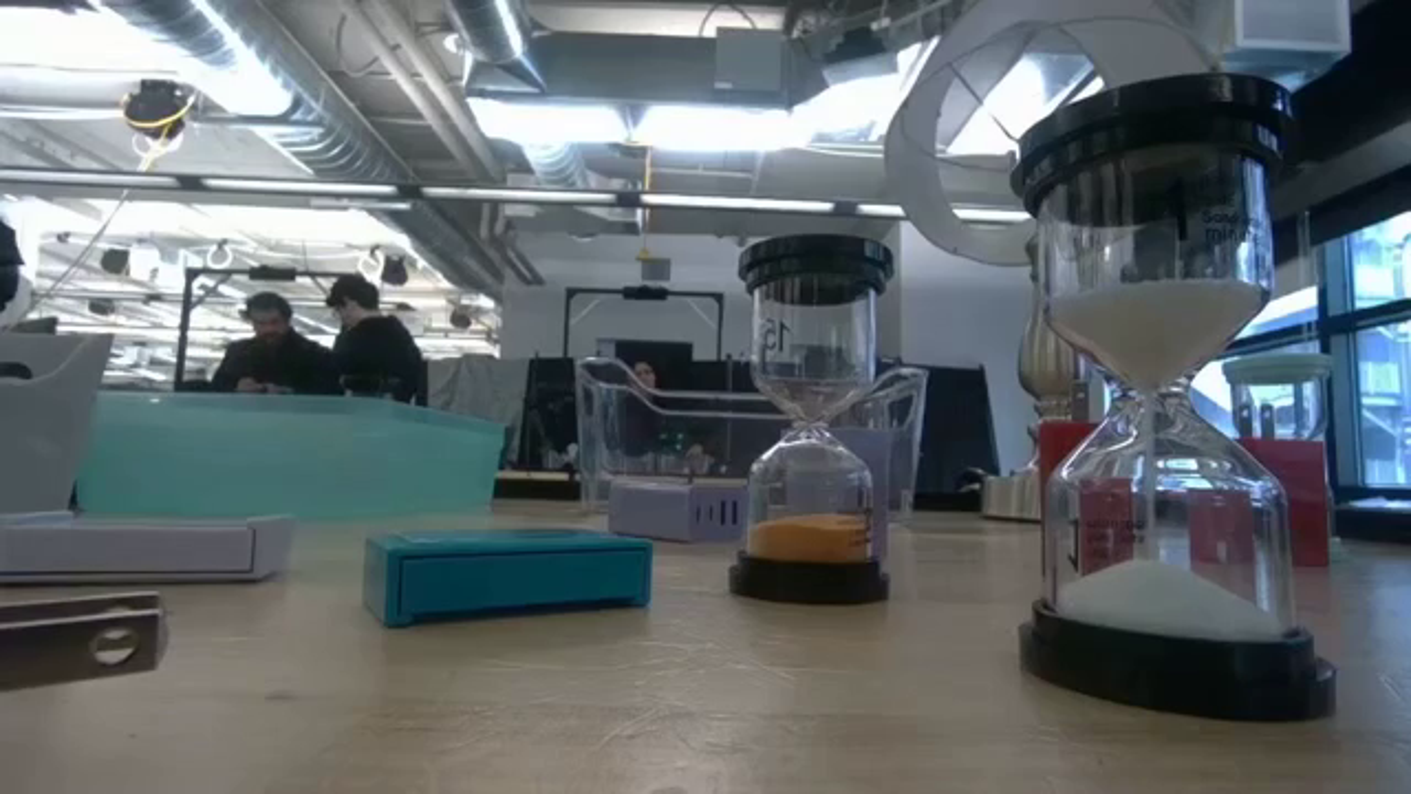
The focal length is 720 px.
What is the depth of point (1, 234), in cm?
40.4
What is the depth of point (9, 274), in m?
0.411
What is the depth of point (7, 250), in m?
0.404
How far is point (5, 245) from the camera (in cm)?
40.5
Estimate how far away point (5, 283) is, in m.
0.407
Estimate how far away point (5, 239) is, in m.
0.406
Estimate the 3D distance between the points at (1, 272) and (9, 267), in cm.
0.6
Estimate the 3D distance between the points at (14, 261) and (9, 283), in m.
0.014
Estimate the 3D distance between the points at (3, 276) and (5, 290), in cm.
0.7
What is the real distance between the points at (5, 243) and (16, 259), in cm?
0.9
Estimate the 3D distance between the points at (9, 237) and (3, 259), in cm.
1.8
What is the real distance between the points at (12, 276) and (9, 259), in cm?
1.5
